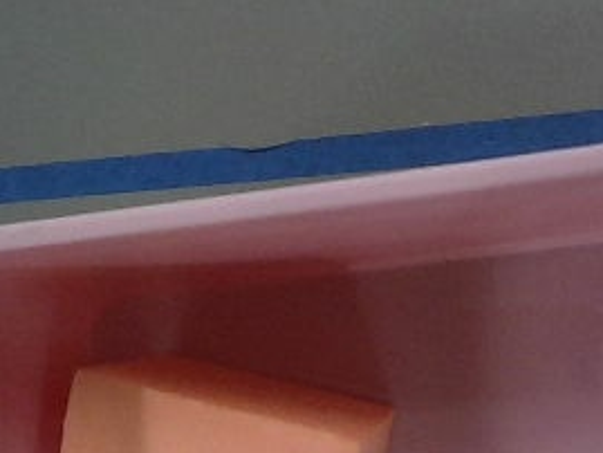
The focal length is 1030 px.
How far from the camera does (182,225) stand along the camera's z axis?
0.167 metres

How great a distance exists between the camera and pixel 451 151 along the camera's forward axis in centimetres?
26.4

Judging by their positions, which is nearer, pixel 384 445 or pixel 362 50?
pixel 384 445

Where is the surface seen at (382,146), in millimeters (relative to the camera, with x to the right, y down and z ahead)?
(21, -21, 267)

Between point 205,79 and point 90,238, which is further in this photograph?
point 205,79

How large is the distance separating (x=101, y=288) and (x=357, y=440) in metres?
0.087

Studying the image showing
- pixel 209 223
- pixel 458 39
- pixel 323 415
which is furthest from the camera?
pixel 458 39

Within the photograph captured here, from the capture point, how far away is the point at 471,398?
0.838 feet

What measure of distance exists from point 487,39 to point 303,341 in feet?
0.294

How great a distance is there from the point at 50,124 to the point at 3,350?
7.7 cm

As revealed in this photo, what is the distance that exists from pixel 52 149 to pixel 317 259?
0.084m

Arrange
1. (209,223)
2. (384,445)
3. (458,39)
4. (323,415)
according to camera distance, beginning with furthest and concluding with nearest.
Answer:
(458,39)
(384,445)
(323,415)
(209,223)

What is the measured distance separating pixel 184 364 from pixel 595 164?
0.127 m

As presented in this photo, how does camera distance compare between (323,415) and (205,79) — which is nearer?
(323,415)

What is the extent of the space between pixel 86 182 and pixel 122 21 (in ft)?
0.149

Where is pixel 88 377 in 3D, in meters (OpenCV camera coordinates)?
(-0.044, 0.031, 0.210)

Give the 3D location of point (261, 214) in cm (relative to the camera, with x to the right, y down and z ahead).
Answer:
(-0.7, -0.2, 16.5)

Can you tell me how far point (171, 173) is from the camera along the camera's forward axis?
27.6cm

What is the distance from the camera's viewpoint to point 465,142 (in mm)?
263

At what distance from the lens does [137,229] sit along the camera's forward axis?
16.8 cm

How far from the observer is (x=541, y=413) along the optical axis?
25.2 cm

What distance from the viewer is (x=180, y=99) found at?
0.906ft

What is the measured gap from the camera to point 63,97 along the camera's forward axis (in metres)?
0.282
